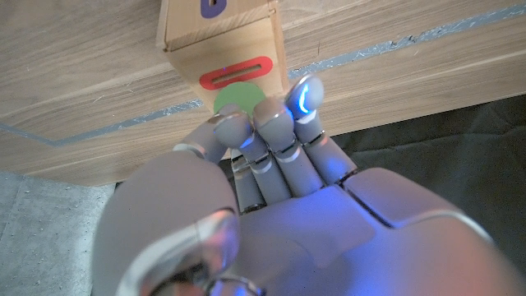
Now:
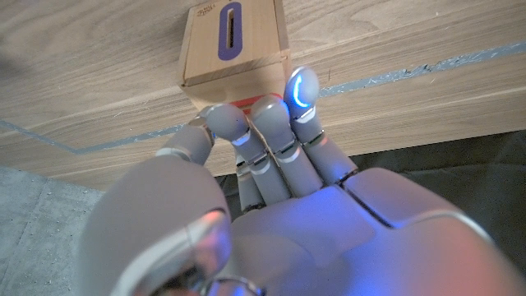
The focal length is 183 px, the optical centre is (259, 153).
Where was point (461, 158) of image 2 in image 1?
[439, 130]
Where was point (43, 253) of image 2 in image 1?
[28, 254]
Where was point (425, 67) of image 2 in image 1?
[410, 38]
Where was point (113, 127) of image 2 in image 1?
[93, 114]
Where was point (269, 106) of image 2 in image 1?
moved
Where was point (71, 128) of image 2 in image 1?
[46, 117]
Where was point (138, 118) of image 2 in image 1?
[121, 103]
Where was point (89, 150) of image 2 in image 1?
[68, 141]
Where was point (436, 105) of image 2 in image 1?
[418, 78]
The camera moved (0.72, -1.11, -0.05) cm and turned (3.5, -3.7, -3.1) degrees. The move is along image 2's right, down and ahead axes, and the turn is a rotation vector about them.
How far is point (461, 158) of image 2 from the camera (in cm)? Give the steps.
Same point in image 1: (439, 130)
Lens distortion: small
Without the rotation = (439, 130) rotated by (-3.5, 3.7, 3.1) degrees = (464, 151)
Parallax in y = 151 - 158 = -7 px, too small to triangulate
Depth ≈ 44.6 cm
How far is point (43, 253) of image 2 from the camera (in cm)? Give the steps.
Same point in image 1: (28, 254)
Lens distortion: small, but non-square pixels can throw off triangulation
Depth ≈ 48.3 cm
